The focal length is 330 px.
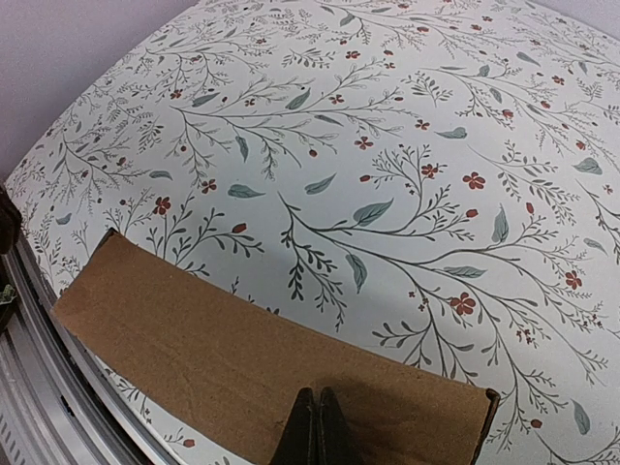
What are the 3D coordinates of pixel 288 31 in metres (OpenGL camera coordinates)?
(-0.030, 0.256, -0.373)

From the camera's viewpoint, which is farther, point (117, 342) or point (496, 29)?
point (496, 29)

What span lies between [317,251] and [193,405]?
0.14 m

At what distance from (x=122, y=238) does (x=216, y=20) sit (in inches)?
17.72

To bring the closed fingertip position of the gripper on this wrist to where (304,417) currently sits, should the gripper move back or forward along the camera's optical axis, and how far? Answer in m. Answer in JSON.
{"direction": "back", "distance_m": 0.019}

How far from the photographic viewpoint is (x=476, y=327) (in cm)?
17.9

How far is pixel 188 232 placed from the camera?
248 millimetres

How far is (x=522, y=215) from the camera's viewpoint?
207 mm

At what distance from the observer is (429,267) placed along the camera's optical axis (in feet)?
0.67

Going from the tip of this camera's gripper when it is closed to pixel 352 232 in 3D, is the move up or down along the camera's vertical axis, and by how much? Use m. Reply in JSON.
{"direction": "up", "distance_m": 0.051}

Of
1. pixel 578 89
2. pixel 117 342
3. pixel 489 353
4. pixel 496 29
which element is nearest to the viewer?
pixel 117 342

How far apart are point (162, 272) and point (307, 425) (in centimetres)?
8.9

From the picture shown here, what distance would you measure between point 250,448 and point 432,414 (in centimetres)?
5.9

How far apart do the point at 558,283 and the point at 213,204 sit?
0.26 m

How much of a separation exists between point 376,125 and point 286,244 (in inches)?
5.08

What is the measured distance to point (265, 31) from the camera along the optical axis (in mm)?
384

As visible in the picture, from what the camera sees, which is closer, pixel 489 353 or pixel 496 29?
pixel 489 353

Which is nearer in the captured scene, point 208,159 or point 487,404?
point 487,404

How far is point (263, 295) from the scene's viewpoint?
213mm

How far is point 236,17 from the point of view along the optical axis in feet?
1.39

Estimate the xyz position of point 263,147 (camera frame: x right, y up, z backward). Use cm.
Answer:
(-4.1, 7.1, -27.6)

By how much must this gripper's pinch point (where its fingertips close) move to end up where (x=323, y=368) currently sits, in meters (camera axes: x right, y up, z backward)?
(0.003, 0.008, -0.008)

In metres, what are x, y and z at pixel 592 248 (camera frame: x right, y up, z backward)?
(0.209, -0.013, -0.184)

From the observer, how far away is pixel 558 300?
174 mm

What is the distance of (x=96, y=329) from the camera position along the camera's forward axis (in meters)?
0.11

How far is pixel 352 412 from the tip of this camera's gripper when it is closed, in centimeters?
1.2

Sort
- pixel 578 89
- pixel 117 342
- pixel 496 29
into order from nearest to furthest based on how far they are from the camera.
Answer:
pixel 117 342 < pixel 578 89 < pixel 496 29
